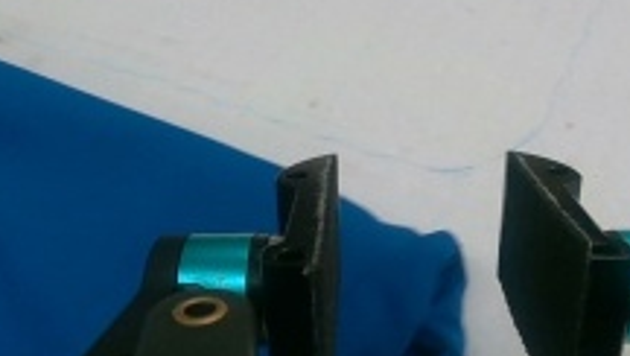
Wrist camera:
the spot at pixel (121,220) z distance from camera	7.9 inches
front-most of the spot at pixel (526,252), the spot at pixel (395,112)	The spot at pixel (526,252)
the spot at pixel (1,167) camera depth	8.8 inches
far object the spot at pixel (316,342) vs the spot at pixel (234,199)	The spot at pixel (234,199)
